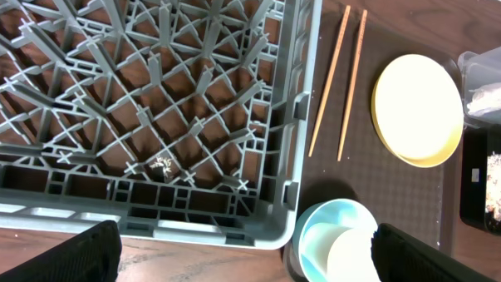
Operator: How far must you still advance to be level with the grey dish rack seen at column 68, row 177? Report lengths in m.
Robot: ~0.174 m
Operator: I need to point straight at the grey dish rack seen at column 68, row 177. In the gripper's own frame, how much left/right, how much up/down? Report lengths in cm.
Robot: 19.5 cm to the left / 9.2 cm down
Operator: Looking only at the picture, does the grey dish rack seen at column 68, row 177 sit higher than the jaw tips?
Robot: yes
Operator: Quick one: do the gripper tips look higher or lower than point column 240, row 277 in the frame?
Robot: higher
